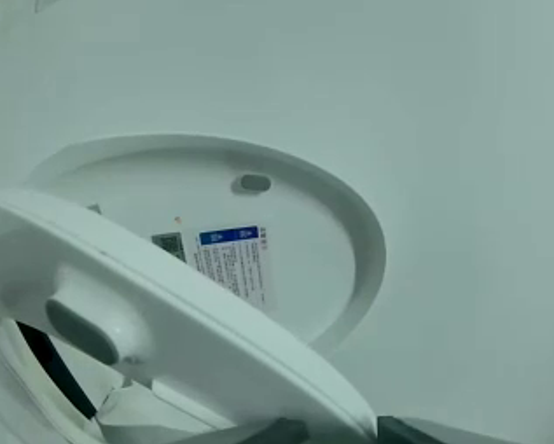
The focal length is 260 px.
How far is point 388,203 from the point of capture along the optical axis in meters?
0.41

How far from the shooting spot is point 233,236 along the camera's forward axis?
376mm

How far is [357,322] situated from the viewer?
40.2 cm

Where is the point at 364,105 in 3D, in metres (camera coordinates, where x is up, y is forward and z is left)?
(0.183, 0.389, -0.125)

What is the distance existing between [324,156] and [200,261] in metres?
0.23

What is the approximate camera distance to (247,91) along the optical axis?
1.225ft

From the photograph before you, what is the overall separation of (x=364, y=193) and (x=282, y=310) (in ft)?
0.76

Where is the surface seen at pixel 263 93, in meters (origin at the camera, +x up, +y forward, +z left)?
(0.181, 0.376, 0.024)

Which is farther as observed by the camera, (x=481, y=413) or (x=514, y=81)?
(x=481, y=413)

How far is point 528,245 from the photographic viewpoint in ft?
1.38

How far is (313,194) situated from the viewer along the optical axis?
15.11 inches

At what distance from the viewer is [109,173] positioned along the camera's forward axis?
0.33 metres

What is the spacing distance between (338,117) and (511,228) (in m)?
0.41

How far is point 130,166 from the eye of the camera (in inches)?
13.13

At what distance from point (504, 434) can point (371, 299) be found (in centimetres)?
95.3

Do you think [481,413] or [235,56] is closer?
[235,56]
